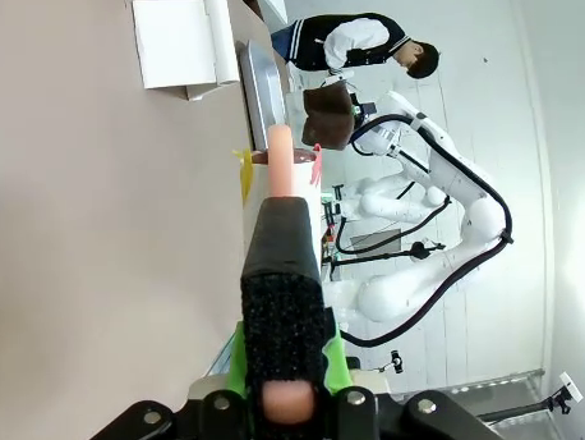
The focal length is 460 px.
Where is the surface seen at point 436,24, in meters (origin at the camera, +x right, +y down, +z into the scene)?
(1.209, -1.575, 3.461)

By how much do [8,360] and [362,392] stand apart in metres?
0.233

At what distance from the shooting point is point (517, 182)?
11.909 ft

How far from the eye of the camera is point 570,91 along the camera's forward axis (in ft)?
9.630

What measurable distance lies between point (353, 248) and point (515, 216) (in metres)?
1.675

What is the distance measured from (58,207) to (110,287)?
0.088m

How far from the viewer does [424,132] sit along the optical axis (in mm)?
1236

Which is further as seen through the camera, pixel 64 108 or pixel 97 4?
pixel 97 4

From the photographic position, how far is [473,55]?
348.4 centimetres

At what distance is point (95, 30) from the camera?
372 mm

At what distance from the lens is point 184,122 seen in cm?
56.8

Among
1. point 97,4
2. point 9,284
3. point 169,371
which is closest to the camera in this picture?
point 9,284

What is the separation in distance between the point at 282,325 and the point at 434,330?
13.847ft

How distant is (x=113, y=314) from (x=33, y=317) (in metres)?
0.097

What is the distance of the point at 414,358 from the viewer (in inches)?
161.09

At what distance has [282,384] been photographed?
0.106 meters

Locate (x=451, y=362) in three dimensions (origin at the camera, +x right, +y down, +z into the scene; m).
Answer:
(1.512, 1.342, 4.076)

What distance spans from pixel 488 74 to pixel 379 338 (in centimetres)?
313.8

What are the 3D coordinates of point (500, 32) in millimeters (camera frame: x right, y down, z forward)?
(1777, -1535, 3418)

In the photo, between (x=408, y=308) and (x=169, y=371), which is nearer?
(x=169, y=371)

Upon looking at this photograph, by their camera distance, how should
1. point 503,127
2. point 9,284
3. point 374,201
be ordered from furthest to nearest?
1. point 503,127
2. point 374,201
3. point 9,284

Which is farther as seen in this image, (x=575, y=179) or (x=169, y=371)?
(x=575, y=179)

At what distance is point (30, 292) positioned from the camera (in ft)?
0.871
